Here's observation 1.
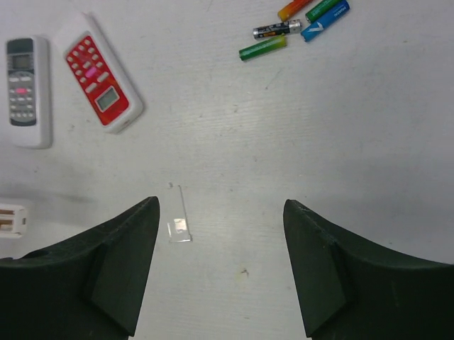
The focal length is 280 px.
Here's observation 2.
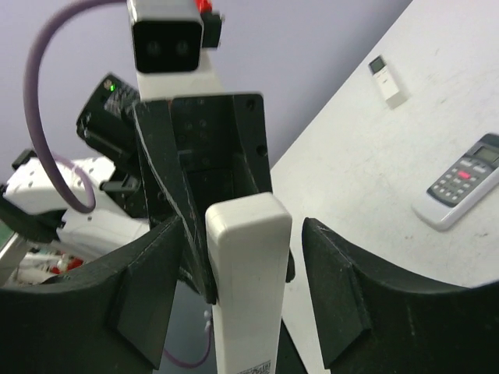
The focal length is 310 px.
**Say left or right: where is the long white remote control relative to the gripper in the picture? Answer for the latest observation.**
right

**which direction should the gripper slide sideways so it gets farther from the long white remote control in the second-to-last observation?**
right

